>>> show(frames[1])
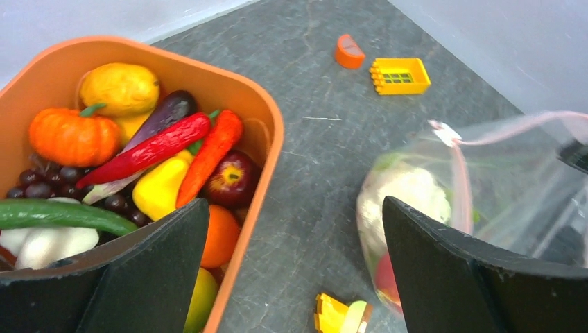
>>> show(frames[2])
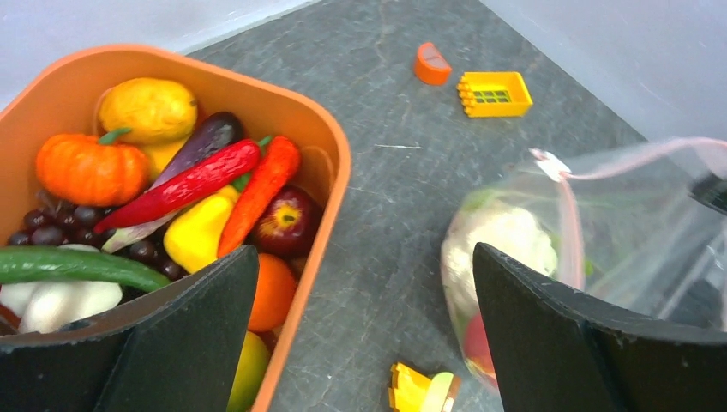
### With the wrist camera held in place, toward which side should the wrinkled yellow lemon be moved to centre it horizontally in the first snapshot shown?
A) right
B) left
A) right

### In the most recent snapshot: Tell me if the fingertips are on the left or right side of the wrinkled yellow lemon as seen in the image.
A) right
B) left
A) right

